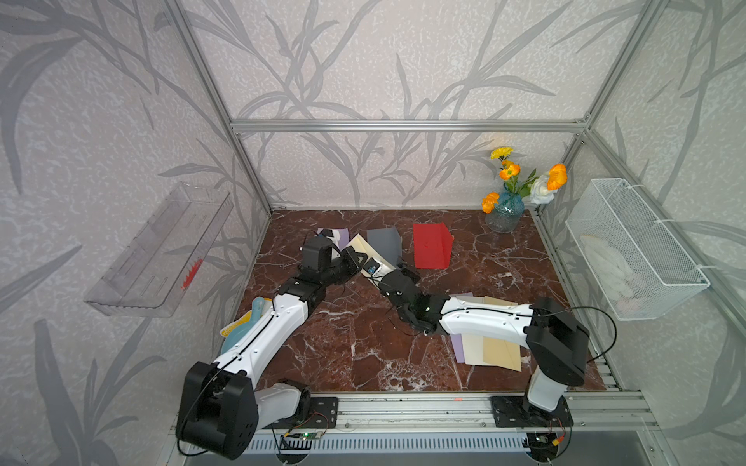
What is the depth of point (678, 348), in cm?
68.1
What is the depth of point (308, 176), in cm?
114.7
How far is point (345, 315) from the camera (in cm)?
93.3
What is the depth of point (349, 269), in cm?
73.2
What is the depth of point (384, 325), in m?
0.908
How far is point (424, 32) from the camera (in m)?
0.778
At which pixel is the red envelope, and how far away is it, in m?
(433, 242), 1.123 m
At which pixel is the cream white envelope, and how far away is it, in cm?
(472, 343), 86.5 cm
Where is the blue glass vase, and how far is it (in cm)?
(506, 216), 107.5 cm
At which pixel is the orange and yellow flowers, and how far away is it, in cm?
(541, 189), 82.9 cm
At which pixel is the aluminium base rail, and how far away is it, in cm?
(595, 412), 76.5 cm
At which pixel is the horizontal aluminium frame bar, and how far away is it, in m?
(238, 127), 0.950 m
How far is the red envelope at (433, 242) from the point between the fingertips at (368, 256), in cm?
37.9
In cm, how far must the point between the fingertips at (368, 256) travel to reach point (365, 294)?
21.0
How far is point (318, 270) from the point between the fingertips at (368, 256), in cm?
21.9
